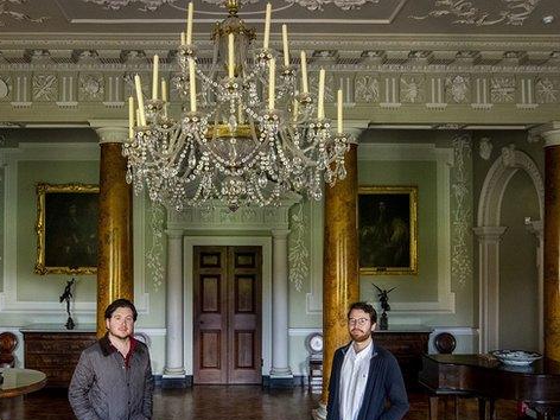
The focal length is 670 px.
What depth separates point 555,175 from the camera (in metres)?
7.23

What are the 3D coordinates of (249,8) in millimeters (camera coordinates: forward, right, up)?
(5820, -271, 1740)

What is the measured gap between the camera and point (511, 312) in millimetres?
9553

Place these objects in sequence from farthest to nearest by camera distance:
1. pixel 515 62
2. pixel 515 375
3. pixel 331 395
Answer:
pixel 515 62 > pixel 515 375 > pixel 331 395

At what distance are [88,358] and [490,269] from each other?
7425mm

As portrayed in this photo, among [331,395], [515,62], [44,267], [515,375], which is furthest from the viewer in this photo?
[44,267]

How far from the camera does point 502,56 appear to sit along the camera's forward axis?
270 inches

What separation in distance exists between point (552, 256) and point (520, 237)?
7.80 feet

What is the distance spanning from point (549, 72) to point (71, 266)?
264 inches

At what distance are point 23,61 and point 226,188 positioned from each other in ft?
11.9

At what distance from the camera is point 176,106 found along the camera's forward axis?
272 inches

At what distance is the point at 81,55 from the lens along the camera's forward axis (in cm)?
660

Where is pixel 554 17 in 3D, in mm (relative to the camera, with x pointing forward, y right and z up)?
(6215, 2440, 1718)

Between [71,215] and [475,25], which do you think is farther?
[71,215]

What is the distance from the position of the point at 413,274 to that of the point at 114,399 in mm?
7182

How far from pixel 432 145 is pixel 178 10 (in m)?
5.37

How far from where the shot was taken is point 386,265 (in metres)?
10.1

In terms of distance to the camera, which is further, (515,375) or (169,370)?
(169,370)

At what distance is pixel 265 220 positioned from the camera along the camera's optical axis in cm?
988

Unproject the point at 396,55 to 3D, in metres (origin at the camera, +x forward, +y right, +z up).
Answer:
(6.79, 1.15, 1.54)

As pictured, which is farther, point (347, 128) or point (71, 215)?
point (71, 215)

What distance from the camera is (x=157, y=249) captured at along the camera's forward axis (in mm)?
9796

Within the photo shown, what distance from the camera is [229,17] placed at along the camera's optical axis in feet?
12.4
